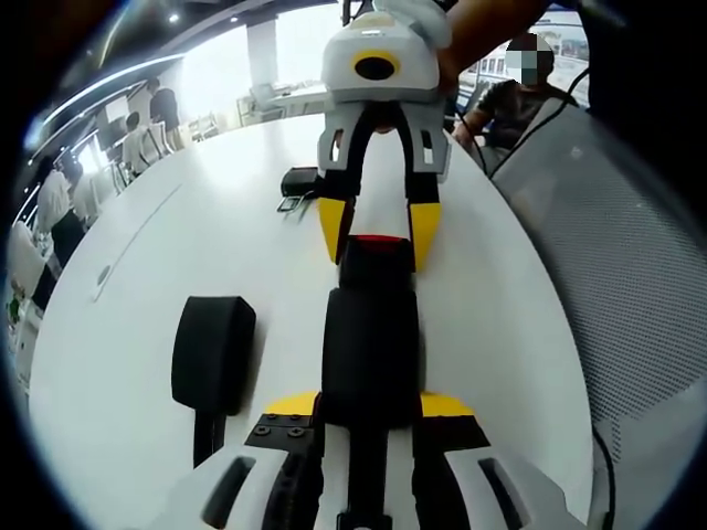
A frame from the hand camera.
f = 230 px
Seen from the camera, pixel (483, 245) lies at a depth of 20.3 centimeters.
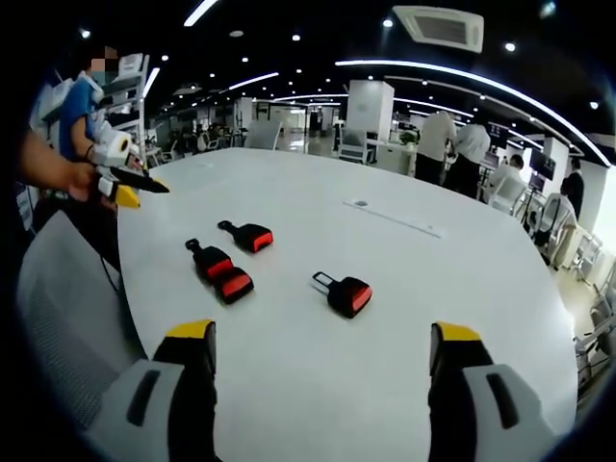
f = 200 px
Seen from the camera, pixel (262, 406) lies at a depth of 14.5 centimeters.
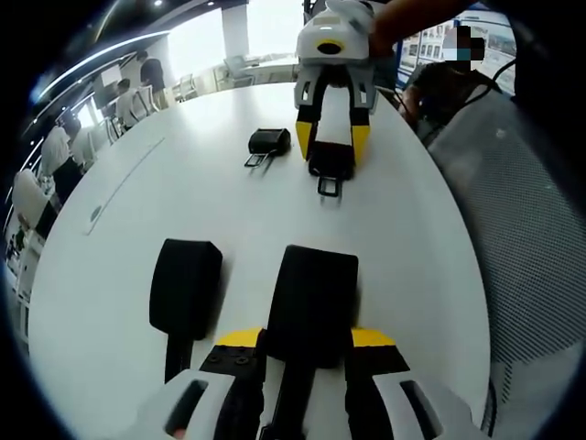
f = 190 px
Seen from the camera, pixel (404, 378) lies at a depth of 4.9 centimeters.
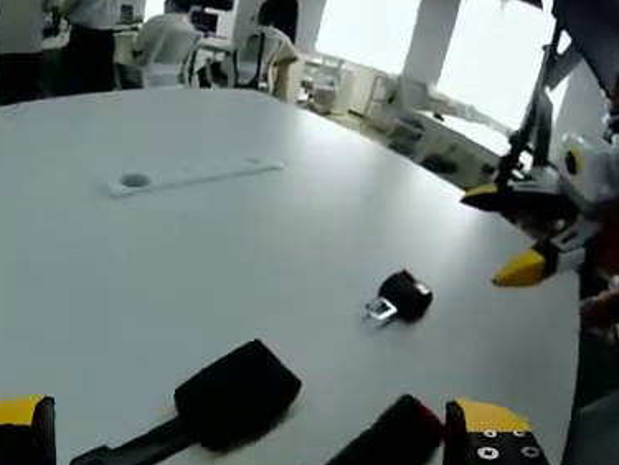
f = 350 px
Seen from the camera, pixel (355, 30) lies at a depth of 423.2 centimeters.
